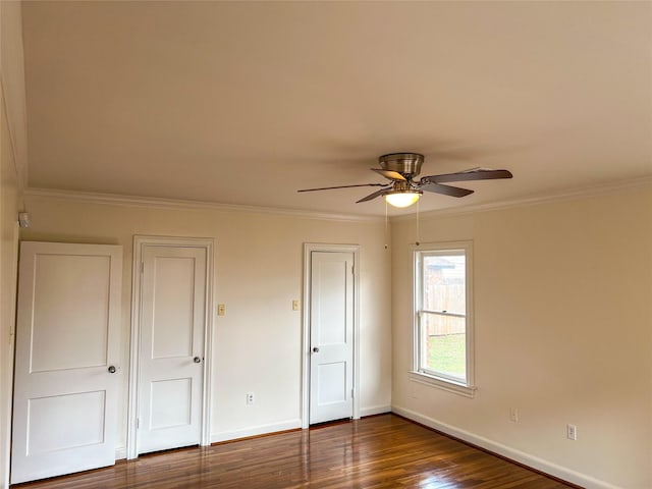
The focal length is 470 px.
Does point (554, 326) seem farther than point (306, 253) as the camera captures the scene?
No

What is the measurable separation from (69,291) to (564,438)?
4.44 m

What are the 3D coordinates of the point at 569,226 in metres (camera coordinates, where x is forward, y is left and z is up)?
(4.00, -2.09, 0.15)

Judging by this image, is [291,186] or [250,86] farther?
[291,186]

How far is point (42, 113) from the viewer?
2.11 meters

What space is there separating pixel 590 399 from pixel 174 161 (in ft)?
12.1

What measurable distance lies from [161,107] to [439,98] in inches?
47.1

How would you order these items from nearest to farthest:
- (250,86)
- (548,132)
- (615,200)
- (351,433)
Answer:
(250,86)
(548,132)
(615,200)
(351,433)

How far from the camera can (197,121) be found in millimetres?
2240

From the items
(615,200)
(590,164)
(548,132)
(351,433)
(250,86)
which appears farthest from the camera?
(351,433)

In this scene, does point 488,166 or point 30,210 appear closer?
point 488,166

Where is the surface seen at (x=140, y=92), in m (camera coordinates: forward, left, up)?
(1.88, 0.75, 0.61)

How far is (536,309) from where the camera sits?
426 centimetres

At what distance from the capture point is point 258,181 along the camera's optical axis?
3.66 m

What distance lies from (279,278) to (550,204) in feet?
9.29

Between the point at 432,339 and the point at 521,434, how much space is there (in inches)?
57.6

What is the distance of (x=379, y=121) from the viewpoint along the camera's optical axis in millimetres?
2201

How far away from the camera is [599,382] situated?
3.73 metres

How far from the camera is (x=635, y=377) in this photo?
11.5 feet

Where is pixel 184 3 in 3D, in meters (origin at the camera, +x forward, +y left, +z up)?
(1.26, 0.38, 0.65)

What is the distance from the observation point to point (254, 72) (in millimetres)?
1694

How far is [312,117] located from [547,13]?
3.62 ft

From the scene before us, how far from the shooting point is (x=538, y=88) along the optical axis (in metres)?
1.80
